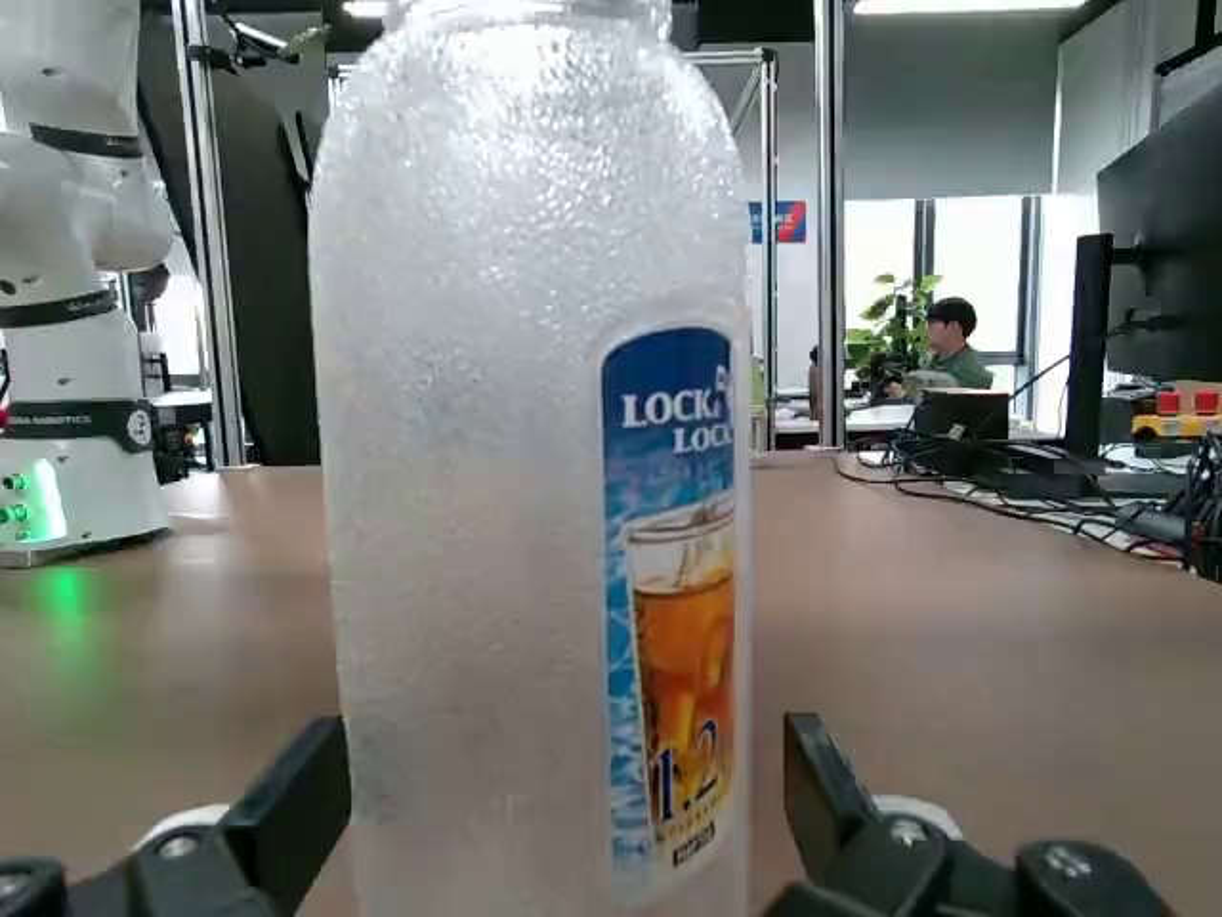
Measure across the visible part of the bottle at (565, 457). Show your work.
Actual size ≈ 8.0 cm
Endpoints: (323, 460), (749, 456)
Size in pixels = √((749 − 323)² + (460 − 456)²) = 426 px
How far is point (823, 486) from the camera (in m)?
1.002
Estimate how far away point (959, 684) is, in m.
0.384
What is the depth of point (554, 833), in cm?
12.9
